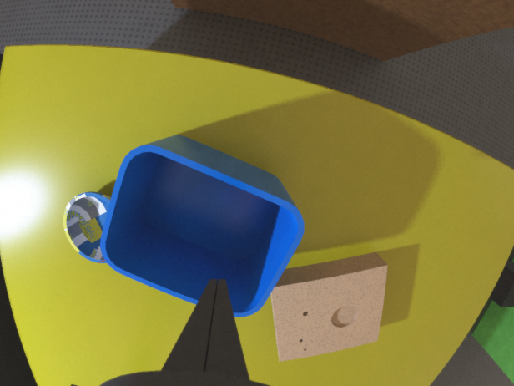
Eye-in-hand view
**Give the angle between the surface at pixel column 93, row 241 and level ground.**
roughly 44°

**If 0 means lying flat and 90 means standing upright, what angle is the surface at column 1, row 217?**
roughly 0°

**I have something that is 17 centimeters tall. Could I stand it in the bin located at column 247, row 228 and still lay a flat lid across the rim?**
no

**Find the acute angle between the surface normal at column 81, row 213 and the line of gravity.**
roughly 44°

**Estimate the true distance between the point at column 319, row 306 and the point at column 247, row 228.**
roughly 13 centimeters

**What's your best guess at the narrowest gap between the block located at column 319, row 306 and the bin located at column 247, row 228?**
roughly 3 centimeters

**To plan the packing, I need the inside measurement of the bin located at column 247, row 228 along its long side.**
roughly 14 centimeters

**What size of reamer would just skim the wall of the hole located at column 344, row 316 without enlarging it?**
roughly 4 centimeters

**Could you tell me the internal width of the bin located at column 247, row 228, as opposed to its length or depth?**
roughly 11 centimeters

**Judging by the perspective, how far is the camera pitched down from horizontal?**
roughly 74°

